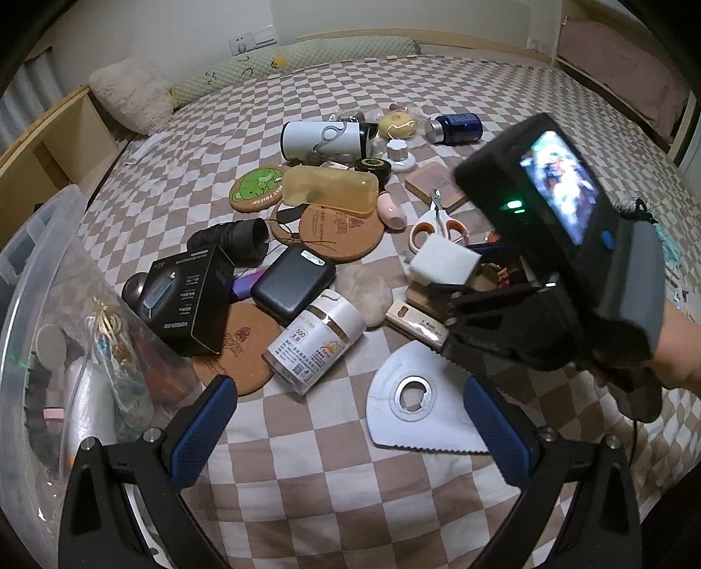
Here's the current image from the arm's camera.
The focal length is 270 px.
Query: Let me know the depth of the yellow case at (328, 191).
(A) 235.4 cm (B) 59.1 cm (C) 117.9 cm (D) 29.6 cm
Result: D
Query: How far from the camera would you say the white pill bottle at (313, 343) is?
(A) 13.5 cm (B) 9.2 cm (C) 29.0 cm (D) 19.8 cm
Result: D
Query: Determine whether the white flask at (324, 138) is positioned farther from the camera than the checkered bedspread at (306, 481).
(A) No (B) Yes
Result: B
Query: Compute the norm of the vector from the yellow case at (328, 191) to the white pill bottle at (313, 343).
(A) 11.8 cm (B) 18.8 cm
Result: B
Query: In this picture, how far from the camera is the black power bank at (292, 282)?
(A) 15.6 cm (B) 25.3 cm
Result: B
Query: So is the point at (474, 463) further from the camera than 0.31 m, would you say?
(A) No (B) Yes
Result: A
